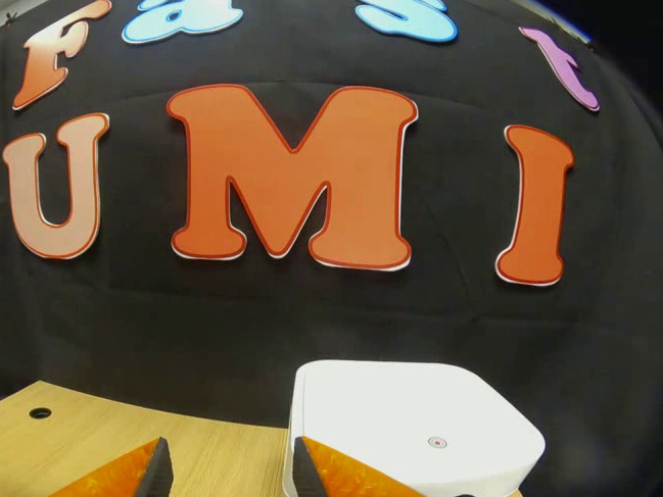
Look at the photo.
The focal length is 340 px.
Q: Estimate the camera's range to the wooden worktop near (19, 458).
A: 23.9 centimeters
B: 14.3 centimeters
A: A
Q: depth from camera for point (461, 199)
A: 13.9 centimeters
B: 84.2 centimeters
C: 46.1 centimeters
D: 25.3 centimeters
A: C
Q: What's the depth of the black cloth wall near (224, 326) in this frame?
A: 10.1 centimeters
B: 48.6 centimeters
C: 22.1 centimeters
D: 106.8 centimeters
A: B
